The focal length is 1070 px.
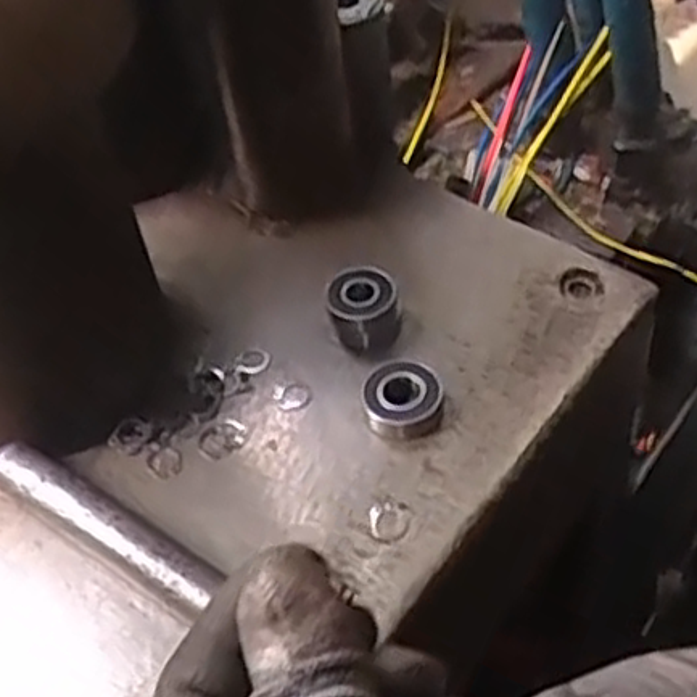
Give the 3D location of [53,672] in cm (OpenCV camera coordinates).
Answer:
(-10.6, 11.6, 38.5)

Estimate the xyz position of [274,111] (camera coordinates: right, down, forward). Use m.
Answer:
(-0.033, -0.107, 0.494)

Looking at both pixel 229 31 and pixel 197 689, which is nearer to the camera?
pixel 197 689

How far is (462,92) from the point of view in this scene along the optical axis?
2.417 ft

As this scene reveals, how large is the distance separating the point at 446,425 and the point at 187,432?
107 mm

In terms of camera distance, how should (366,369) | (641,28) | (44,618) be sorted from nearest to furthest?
(44,618) → (366,369) → (641,28)

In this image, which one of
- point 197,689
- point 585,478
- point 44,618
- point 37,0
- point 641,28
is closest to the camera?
point 197,689

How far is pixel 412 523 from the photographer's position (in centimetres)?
40.8

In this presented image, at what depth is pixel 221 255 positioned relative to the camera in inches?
20.28

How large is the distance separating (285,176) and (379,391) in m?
0.135

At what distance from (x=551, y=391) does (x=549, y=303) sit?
0.163 ft

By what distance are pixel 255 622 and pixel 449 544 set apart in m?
0.172

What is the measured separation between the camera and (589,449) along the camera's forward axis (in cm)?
81.4

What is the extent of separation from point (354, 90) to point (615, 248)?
0.187m

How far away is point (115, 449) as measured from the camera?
1.451ft

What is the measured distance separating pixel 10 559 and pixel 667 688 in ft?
0.837

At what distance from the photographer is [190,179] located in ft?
1.798

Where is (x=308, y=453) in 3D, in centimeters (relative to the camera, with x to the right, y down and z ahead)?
(-1.6, 4.2, 43.3)

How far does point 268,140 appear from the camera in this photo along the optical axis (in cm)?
50.4

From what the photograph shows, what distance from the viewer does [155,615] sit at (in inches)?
15.49

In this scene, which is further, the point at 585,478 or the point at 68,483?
the point at 585,478

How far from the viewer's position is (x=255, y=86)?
487mm

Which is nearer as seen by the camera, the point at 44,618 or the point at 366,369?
the point at 44,618
